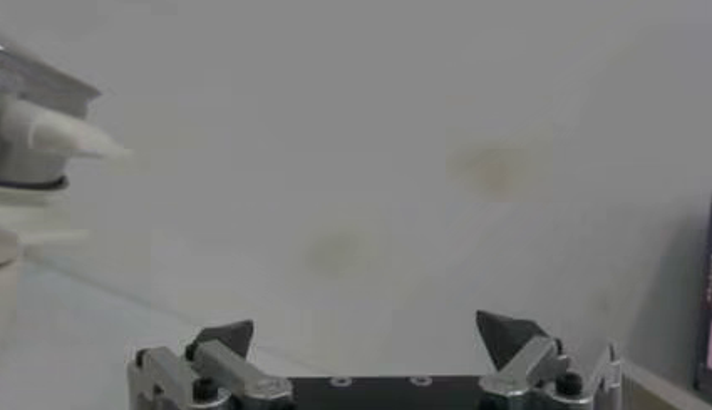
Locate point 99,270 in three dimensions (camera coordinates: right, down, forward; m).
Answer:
(-0.306, 0.078, 0.649)

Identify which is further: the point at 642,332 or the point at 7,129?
the point at 642,332

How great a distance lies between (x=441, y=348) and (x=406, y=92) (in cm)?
32.8

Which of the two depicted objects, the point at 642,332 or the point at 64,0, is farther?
the point at 642,332

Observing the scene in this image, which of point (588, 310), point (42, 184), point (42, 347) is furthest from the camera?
point (588, 310)

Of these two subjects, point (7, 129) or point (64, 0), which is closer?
point (7, 129)

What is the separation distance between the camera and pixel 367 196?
2.249ft

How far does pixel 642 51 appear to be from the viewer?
0.71 metres

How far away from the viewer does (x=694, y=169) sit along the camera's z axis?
738 millimetres

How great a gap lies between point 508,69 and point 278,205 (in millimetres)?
332

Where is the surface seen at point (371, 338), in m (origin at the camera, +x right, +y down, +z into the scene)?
(0.019, 0.169, 0.699)

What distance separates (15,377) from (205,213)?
0.29 m

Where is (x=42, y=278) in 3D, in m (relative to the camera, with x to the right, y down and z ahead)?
(-0.349, 0.082, 0.603)

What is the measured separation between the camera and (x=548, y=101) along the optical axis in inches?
27.72

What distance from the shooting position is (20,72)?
296 mm

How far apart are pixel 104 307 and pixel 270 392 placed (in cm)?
51.7

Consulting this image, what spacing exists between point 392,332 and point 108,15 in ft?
1.71

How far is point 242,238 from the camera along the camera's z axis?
0.67m

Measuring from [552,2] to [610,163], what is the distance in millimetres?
219

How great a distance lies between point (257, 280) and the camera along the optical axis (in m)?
0.68

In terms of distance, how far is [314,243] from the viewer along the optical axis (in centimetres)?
68.1

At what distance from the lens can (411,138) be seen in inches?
27.01

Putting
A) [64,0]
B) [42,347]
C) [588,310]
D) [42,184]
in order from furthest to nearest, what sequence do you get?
[588,310] > [64,0] > [42,347] > [42,184]
